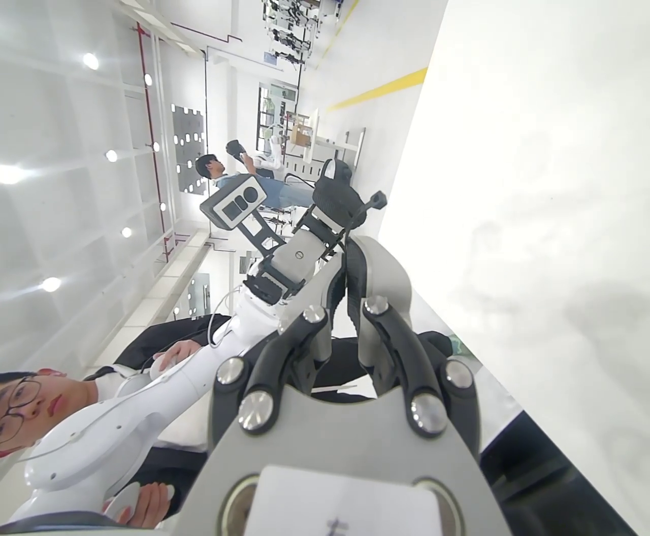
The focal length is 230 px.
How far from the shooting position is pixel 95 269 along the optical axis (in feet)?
14.029

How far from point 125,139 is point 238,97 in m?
2.805

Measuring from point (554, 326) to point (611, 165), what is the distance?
168 millimetres

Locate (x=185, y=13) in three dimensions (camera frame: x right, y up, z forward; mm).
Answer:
(-3641, 5415, 5141)

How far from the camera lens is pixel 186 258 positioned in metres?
6.110

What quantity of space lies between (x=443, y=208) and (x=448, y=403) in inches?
15.87

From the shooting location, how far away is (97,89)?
13.171ft

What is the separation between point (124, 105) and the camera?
4.596 m

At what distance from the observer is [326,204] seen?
0.223 m

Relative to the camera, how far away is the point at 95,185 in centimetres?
412.4

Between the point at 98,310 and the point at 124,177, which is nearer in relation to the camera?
the point at 98,310

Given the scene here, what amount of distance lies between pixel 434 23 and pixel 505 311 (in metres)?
2.198

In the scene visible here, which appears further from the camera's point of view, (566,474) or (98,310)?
(98,310)

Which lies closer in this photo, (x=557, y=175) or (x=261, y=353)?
(x=261, y=353)

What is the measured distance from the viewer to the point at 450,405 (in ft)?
0.211

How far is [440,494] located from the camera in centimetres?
4.7

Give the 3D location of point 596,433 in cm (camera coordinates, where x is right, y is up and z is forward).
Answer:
(22.9, -16.7, 20.4)
